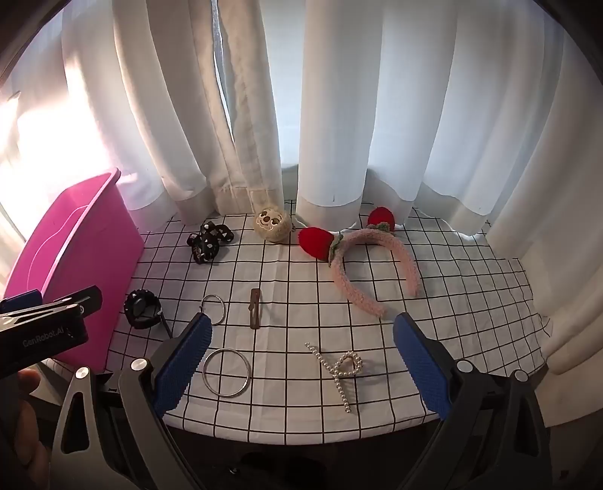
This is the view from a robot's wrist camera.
measured depth of the surface at <288, 216>: 410 mm
camera range to the surface at <372, 320>: 337 mm
camera-to-surface at <350, 83> distance: 226 mm
foreground pick, the surface at <122, 311> vs the surface at <400, 427>: the surface at <400, 427>
